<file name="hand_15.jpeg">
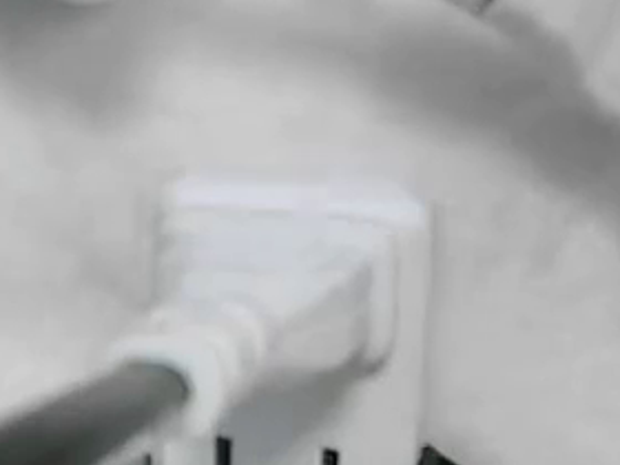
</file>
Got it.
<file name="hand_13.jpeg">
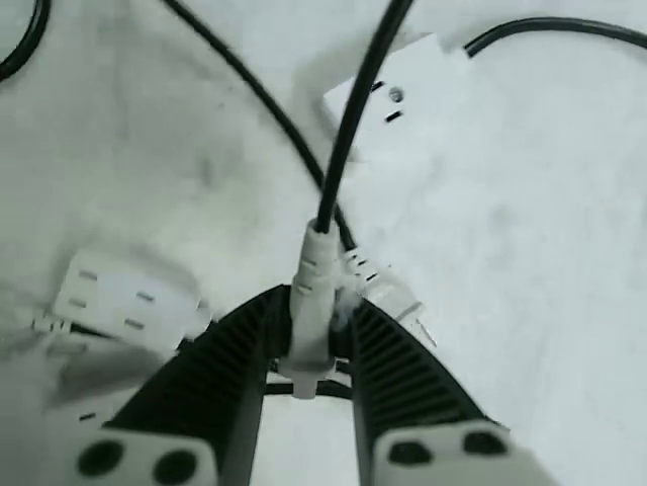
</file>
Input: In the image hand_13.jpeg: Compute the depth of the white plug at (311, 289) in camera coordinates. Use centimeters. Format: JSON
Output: {"estimate_cm": 12.0}
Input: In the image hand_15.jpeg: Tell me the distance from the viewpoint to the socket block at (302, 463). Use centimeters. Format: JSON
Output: {"estimate_cm": 10.6}
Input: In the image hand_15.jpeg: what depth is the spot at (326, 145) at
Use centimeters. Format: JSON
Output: {"estimate_cm": 12.0}
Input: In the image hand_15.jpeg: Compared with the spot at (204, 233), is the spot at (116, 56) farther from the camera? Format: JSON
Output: {"estimate": true}
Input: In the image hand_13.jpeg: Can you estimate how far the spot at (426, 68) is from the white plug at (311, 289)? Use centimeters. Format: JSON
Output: {"estimate_cm": 9.2}
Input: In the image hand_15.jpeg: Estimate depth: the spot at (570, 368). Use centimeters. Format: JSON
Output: {"estimate_cm": 12.4}
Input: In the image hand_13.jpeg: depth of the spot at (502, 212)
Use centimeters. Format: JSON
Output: {"estimate_cm": 18.8}
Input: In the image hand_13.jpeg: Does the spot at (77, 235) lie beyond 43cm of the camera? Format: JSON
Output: {"estimate": false}
